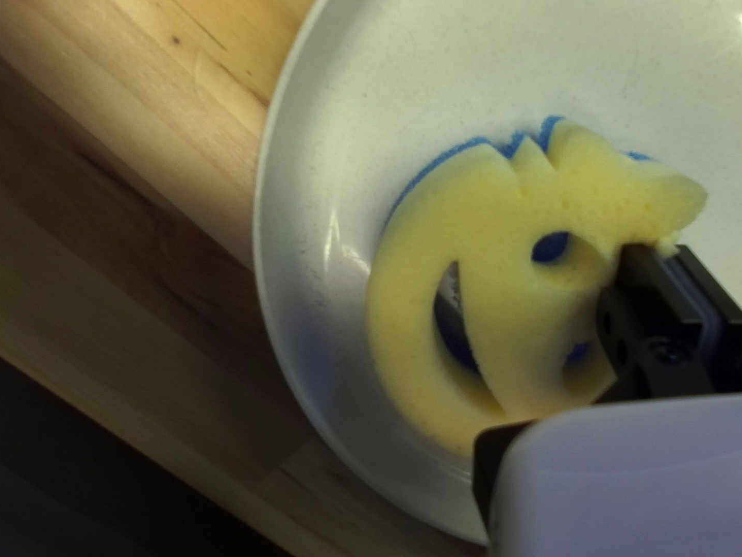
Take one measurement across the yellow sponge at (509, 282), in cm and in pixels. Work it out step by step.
True size ≈ 10.6 cm
Edges: (430, 438), (588, 129)
Size in the image = √((588 - 430)² + (438 - 129)²) = 347 px
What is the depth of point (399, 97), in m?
0.172
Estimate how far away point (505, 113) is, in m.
0.178
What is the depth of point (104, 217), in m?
0.177
